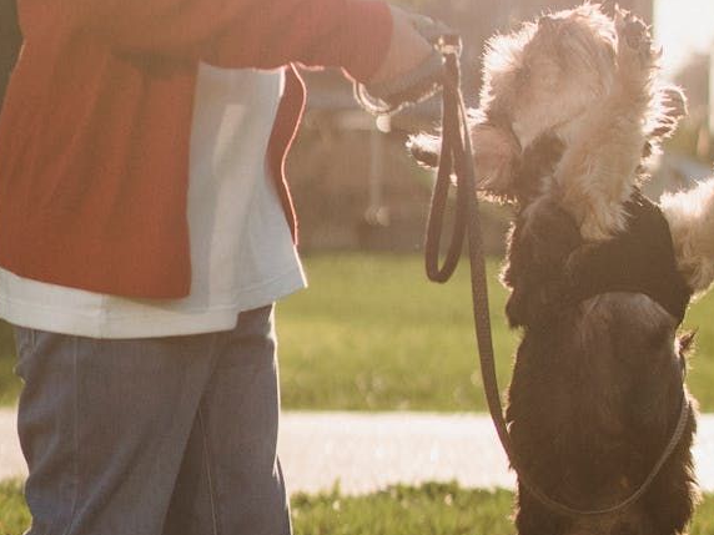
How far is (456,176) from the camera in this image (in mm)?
2922

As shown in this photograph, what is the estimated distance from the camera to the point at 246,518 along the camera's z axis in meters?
2.93

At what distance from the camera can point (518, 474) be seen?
308 cm

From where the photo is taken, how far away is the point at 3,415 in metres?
8.11

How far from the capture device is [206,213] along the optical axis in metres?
2.72

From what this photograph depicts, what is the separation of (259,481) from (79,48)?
2.77ft

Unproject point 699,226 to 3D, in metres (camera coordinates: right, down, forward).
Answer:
(0.72, -0.09, 3.33)

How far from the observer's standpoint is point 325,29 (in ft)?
8.25

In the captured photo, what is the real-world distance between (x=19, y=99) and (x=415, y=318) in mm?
12228

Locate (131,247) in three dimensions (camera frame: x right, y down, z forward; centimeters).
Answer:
(-36, -3, 262)

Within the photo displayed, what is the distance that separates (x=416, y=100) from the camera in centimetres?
266

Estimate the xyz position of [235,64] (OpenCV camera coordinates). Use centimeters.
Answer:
(-19, -32, 254)

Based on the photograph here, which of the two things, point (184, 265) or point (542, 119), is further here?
point (542, 119)

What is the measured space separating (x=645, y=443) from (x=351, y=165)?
42616 millimetres

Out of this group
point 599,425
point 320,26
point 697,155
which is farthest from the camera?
point 697,155

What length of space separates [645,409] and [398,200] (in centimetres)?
4033

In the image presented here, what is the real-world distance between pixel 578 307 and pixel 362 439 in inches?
193

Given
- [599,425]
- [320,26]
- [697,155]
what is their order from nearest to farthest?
[320,26], [599,425], [697,155]

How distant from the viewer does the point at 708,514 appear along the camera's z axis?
602 cm

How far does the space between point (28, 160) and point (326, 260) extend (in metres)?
20.3

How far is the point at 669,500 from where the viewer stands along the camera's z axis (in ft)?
10.1

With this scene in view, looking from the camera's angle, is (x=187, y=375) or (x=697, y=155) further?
(x=697, y=155)

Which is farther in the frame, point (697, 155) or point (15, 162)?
point (697, 155)
